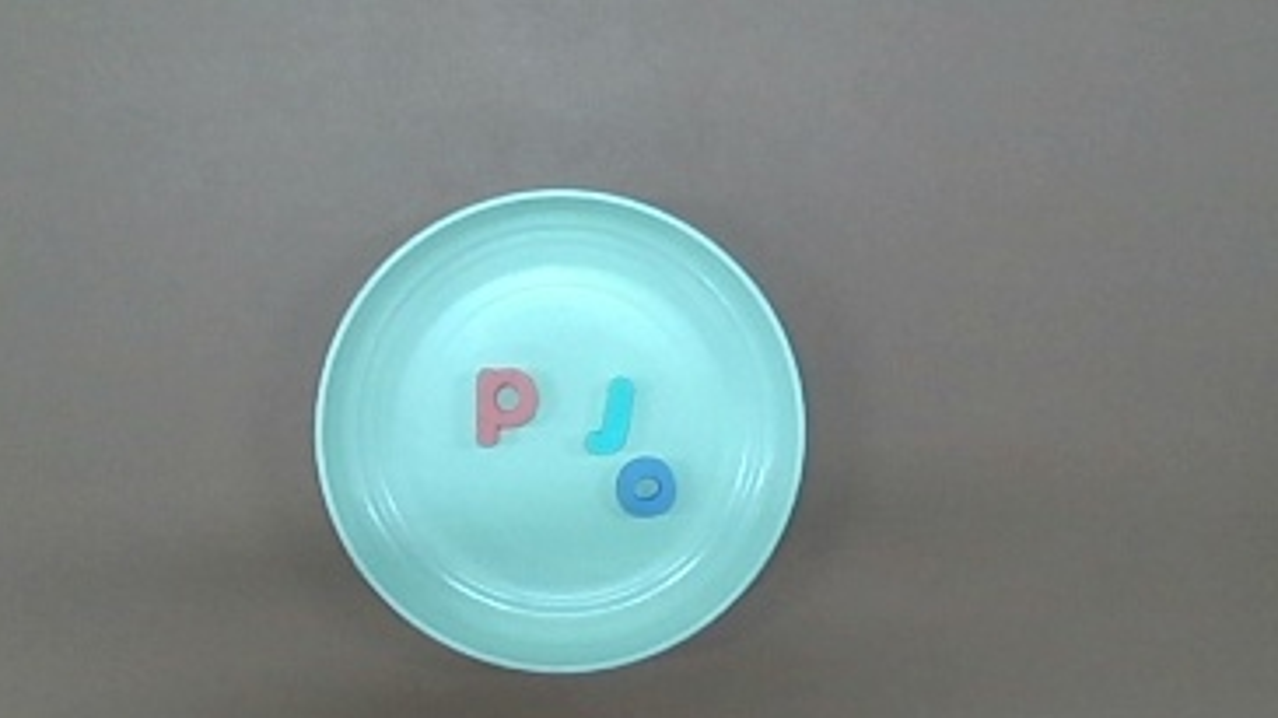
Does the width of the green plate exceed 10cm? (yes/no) Yes.
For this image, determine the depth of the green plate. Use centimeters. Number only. 57
